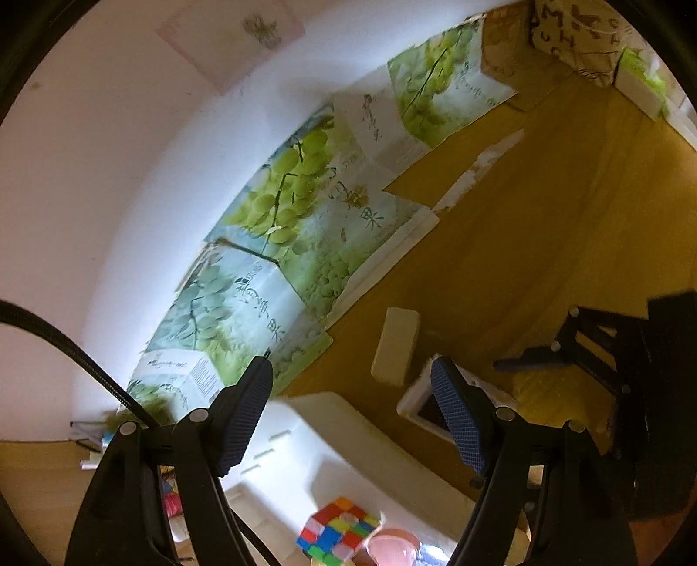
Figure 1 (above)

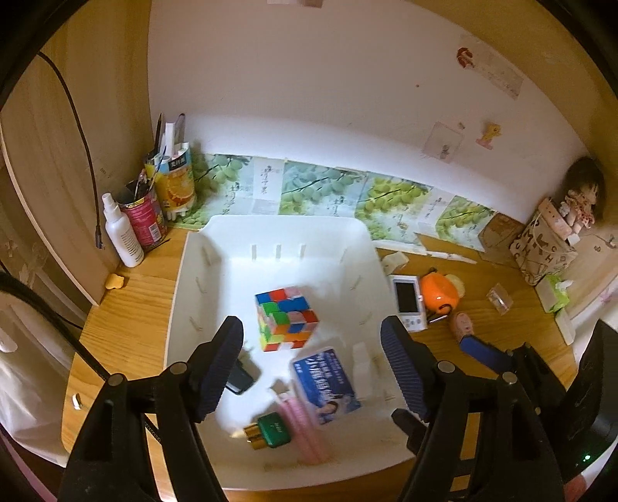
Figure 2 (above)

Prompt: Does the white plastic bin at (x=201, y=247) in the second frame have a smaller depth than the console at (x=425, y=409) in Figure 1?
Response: no

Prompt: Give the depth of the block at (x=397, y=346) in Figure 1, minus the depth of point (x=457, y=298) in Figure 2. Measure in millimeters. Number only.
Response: -137

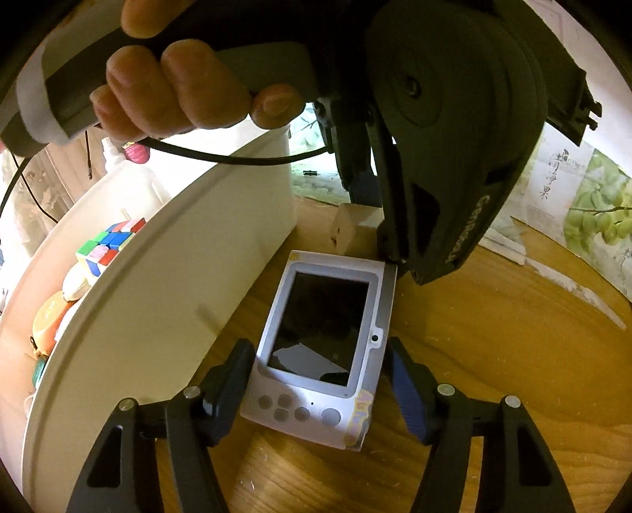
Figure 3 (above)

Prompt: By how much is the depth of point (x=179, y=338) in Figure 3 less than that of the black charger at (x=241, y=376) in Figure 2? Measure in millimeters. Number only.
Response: 126

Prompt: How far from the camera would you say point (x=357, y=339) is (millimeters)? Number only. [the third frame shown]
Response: 101

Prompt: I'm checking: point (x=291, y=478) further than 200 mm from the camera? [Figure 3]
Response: no

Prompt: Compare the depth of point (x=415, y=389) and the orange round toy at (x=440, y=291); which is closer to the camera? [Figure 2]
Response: point (x=415, y=389)

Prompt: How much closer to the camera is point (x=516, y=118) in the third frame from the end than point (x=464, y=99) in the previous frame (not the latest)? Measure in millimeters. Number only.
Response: 67

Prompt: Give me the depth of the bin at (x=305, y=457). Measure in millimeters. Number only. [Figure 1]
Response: 242

